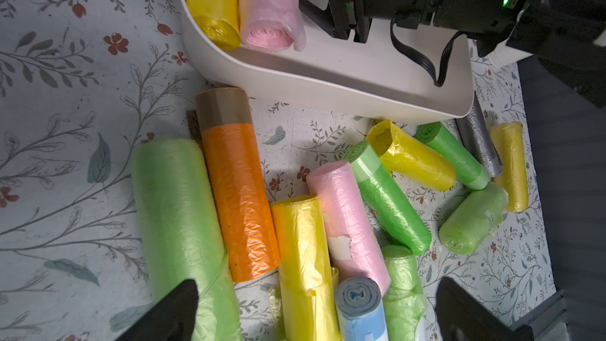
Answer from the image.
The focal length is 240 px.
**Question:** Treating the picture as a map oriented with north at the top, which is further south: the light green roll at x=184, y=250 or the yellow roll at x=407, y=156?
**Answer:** the light green roll

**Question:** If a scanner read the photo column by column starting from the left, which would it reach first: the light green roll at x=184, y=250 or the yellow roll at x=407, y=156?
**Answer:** the light green roll

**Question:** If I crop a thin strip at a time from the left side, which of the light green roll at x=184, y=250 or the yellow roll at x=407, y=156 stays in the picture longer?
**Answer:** the yellow roll

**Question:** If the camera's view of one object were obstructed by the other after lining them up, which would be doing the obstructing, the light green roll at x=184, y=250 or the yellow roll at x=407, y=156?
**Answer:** the light green roll

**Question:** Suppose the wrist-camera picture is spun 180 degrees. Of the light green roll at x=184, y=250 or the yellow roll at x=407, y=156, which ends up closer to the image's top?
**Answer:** the light green roll

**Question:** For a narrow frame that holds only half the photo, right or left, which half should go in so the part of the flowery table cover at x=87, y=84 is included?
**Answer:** left

